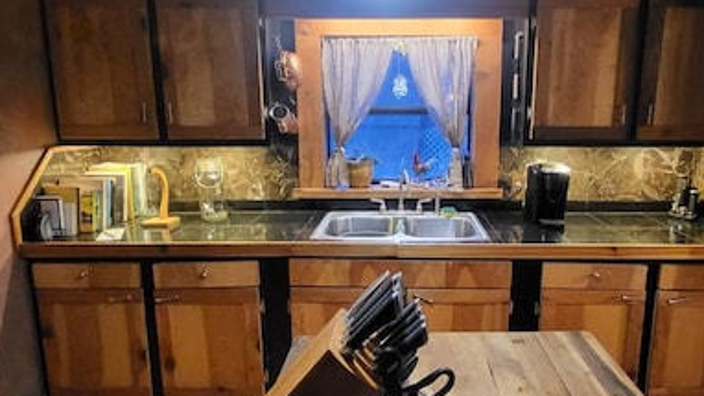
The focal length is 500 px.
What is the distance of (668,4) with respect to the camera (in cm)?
224

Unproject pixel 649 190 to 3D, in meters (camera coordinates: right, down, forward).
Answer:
(1.72, -0.04, 2.73)

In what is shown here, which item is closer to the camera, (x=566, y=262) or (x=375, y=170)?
(x=566, y=262)

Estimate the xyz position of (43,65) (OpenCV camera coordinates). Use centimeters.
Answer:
(-144, -63, 256)

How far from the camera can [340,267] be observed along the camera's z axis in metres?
2.33

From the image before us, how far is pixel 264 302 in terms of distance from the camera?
2.43 m

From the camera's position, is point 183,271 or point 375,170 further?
point 375,170

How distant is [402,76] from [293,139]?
697 mm

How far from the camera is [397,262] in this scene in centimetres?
230

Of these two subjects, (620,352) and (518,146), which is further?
(518,146)

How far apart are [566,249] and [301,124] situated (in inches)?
59.1

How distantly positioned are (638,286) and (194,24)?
2.43 meters

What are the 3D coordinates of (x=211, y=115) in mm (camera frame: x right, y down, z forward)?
(-687, -415, 2603)

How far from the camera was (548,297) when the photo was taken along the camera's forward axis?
2243 mm

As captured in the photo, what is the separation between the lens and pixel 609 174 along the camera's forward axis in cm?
274

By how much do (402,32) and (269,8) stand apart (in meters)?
0.66

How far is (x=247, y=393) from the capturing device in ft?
8.31

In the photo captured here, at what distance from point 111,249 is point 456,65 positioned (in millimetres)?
1912

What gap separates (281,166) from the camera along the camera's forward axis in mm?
2907

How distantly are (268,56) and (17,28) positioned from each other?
1.07 meters

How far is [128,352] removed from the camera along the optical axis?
2543mm
